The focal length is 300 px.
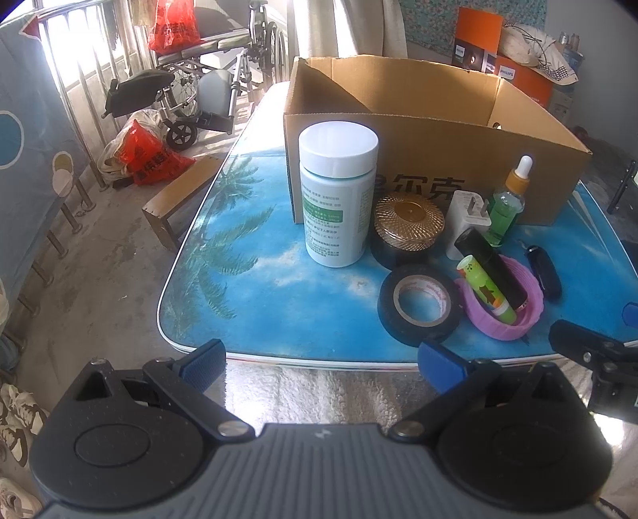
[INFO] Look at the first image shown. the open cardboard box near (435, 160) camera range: 22.3 cm
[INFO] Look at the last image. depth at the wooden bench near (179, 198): 79.3 cm
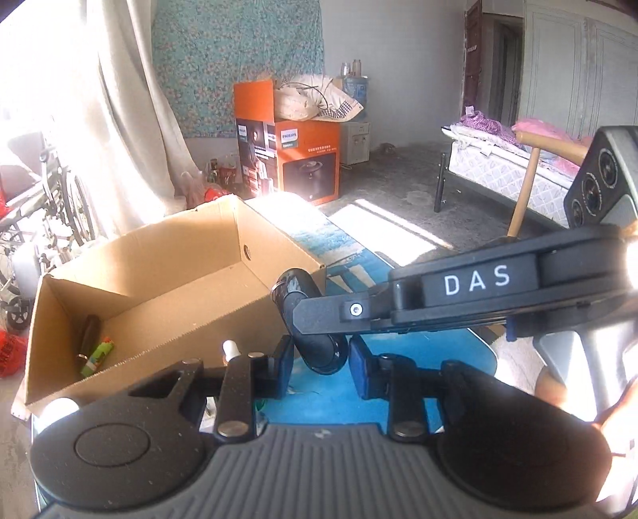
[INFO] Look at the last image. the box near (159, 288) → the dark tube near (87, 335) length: 13.4 cm
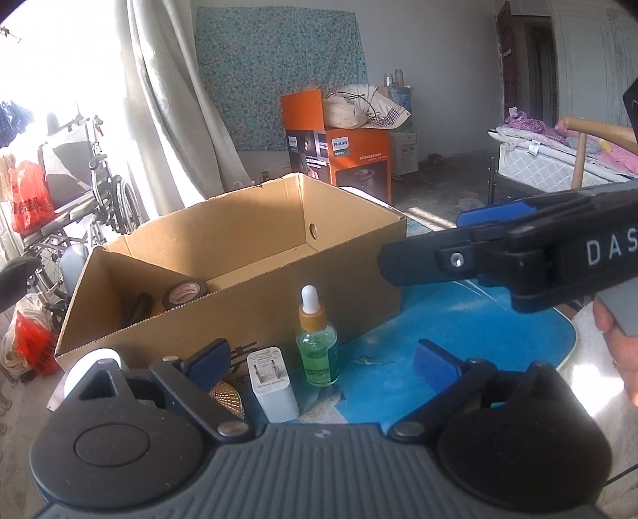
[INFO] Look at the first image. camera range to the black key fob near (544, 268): 23.1 cm
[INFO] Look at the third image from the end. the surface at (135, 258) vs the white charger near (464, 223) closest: the white charger near (464, 223)
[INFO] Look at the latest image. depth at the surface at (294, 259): 43.6 cm
